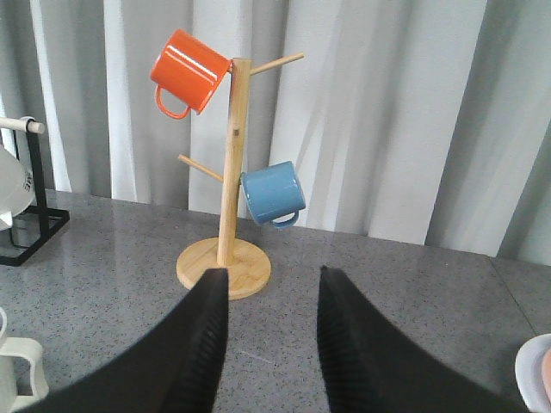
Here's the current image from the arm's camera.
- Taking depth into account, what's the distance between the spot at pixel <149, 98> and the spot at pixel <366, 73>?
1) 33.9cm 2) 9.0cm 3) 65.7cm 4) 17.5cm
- 1
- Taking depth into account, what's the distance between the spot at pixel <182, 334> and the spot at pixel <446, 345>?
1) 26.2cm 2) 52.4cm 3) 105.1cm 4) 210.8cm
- 2
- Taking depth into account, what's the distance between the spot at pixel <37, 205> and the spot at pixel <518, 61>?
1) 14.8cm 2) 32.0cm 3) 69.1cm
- 3
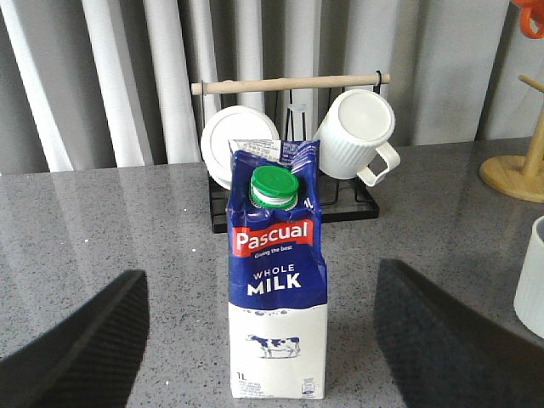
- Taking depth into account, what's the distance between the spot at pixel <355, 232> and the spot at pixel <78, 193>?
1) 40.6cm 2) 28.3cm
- 1
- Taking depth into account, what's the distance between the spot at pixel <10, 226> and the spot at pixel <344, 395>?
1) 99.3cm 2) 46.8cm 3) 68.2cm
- 2
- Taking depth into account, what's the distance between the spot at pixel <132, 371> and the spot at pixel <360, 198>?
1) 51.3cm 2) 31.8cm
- 1
